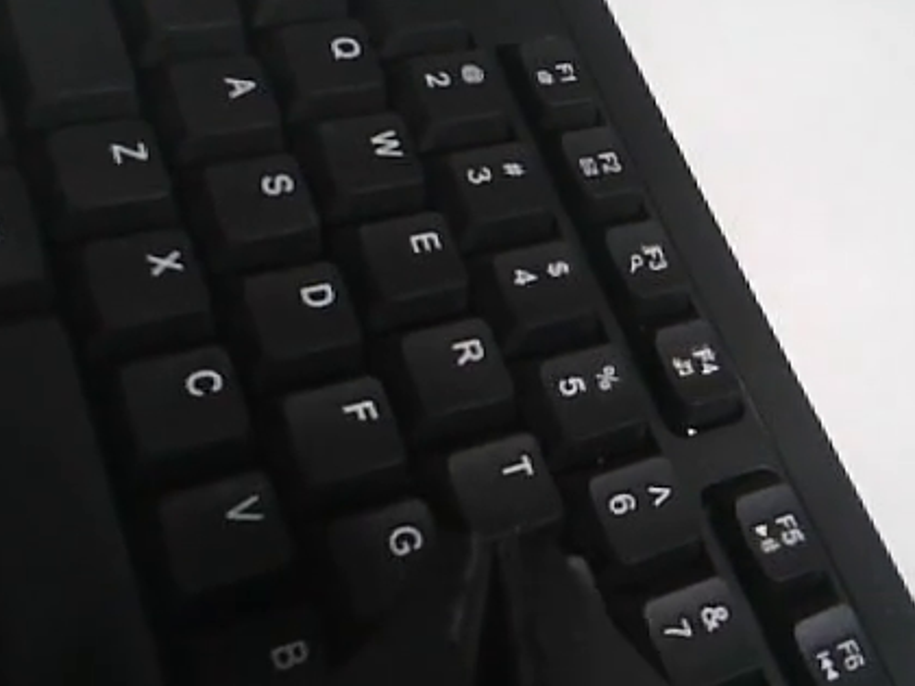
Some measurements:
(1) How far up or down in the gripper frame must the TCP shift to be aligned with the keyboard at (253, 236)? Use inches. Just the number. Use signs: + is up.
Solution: 1.5
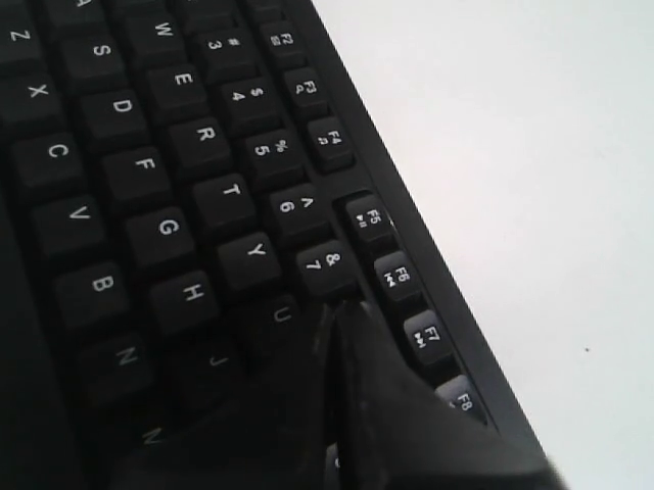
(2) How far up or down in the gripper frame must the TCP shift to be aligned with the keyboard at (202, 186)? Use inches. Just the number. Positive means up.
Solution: 1.4
